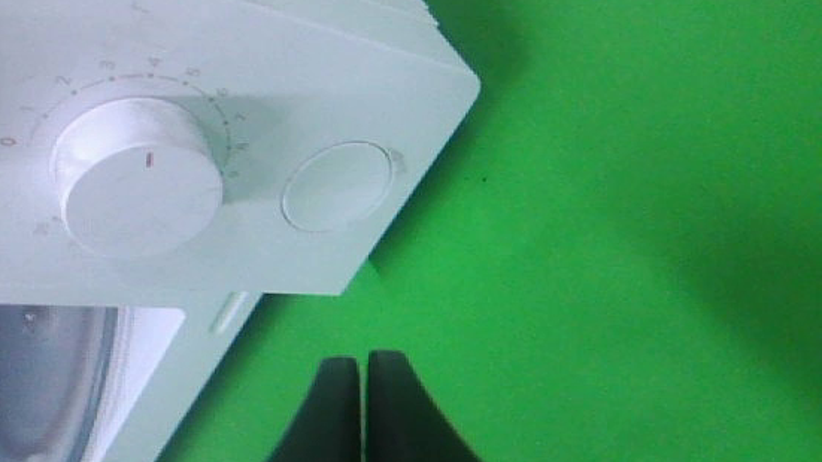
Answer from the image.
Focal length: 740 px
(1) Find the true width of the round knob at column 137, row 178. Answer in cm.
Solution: 3.4 centimeters, roughly.
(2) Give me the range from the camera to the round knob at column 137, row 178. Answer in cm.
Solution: Roughly 16.3 centimeters from the viewpoint.
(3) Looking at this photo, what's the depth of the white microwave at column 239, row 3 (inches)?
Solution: Estimated at 6.4 inches.
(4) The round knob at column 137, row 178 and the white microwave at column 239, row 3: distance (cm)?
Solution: About 4.4 centimeters apart.
